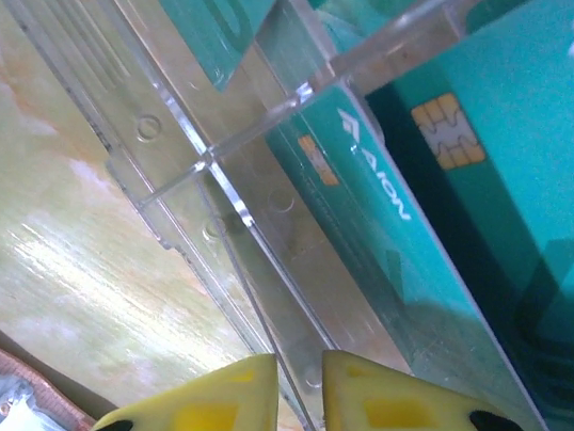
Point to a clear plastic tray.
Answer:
[161, 143]

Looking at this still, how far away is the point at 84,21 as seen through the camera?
122mm

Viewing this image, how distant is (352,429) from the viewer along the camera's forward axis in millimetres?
61

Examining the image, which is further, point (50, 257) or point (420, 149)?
point (50, 257)

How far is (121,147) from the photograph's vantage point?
130 mm

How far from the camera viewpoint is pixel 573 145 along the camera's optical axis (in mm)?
51

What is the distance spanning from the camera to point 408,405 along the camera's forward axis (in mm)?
71

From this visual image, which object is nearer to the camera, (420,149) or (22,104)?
(420,149)

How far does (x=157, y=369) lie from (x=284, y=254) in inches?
2.38

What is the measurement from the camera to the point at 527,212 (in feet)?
0.20

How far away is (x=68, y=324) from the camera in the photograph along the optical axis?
5.53 inches

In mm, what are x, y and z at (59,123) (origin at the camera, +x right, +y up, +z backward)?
(-70, 29, -128)

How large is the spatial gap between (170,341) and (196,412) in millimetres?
74

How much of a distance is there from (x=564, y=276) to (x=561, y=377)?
0.95 inches

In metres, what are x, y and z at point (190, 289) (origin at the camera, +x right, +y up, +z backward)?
(-0.032, -0.025, -0.139)

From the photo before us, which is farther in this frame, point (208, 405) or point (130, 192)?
point (130, 192)

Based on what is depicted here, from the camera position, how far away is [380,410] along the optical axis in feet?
0.24

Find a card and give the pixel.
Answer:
(375,186)

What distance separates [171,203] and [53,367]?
72 mm
